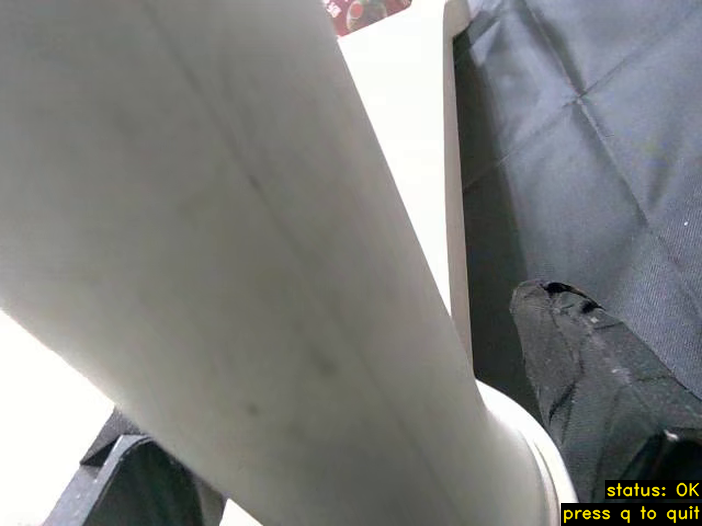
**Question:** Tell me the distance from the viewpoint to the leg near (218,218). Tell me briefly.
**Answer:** The leg near (218,218) is at a depth of 0.051 m.

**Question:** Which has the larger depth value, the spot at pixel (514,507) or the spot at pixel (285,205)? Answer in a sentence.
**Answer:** Measured from the camera, the farther of the spot at pixel (514,507) and the spot at pixel (285,205) is the spot at pixel (514,507).

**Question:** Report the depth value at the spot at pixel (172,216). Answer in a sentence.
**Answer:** The estimated depth of the spot at pixel (172,216) from the camera is 0.050 m.

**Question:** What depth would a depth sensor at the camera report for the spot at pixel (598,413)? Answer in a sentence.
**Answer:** The distance between the lens and the spot at pixel (598,413) is 0.067 m.

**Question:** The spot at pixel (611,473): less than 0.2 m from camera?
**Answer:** Yes

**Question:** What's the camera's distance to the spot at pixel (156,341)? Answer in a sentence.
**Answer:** The depth at the spot at pixel (156,341) is 0.059 m.

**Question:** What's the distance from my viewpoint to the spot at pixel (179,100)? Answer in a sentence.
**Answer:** As far as I can tell, the spot at pixel (179,100) is 0.048 m from the camera.

